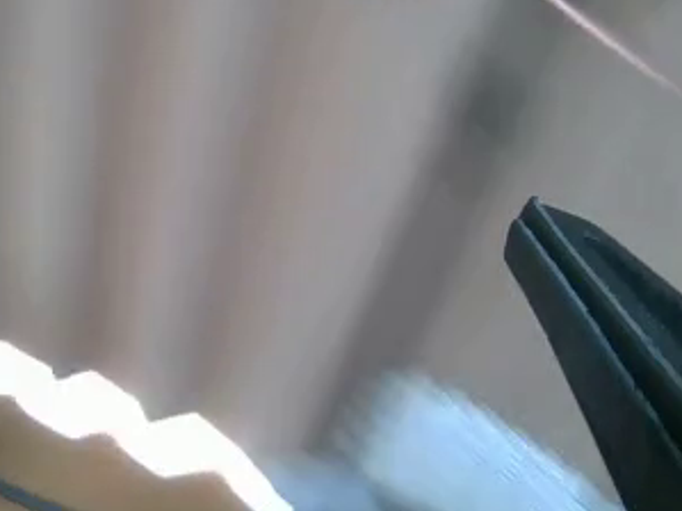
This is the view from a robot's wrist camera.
Q: closer one? the surface at (644, 302) / the surface at (17, 92)
A: the surface at (644, 302)
Q: Need the camera-distance difference: the surface at (74, 503) minus the surface at (160, 42). Report lengths in centimetres.
A: about 15.8 centimetres
Q: Depth order question: does the surface at (626, 379) come after the surface at (35, 414) going away from the camera?
A: no
Q: What's the camera depth reading for the surface at (461, 357) in centimetres?
A: about 77.4 centimetres
Q: How far apart are the surface at (461, 357) and the surface at (644, 302) in real space, point to point in centimetres?
A: about 62.3 centimetres
